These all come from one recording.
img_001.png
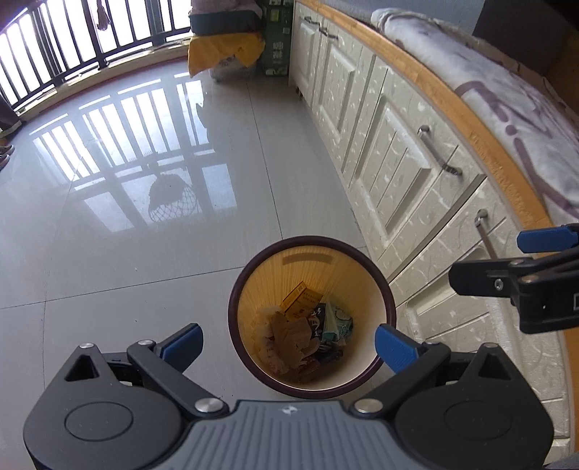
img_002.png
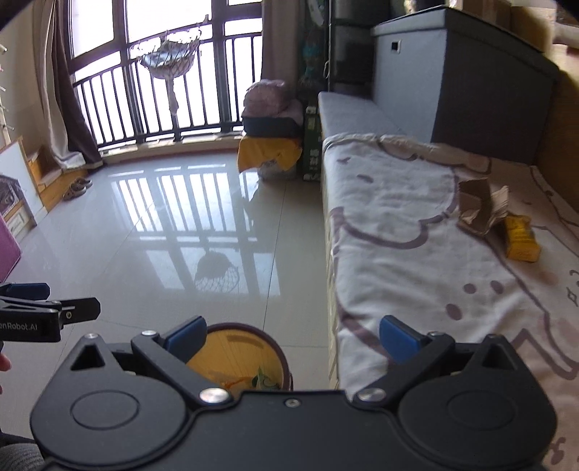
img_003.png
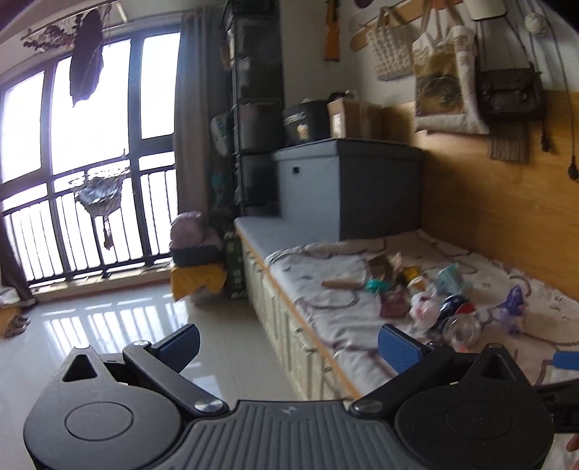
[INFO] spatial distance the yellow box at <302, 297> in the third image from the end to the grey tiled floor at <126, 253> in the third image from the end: 530 mm
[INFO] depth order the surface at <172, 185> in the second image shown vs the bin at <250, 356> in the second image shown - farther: the surface at <172, 185> in the second image shown
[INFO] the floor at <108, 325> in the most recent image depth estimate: 1425 mm
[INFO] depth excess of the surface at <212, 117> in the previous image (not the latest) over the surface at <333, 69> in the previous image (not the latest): 832 mm
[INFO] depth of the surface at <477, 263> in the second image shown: 280 mm
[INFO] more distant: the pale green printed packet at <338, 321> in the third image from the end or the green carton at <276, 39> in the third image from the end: the green carton
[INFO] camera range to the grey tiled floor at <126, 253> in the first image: 688 mm
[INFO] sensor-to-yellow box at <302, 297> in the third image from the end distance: 548 mm
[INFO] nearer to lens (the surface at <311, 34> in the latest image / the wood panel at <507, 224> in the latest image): the wood panel at <507, 224> in the latest image
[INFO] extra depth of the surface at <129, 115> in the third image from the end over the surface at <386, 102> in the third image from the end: 558 mm
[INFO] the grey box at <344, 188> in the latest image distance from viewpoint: 794 mm
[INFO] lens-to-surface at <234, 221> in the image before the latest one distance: 1268 mm
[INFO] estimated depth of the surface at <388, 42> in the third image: 735 mm
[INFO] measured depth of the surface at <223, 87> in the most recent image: 1623 mm
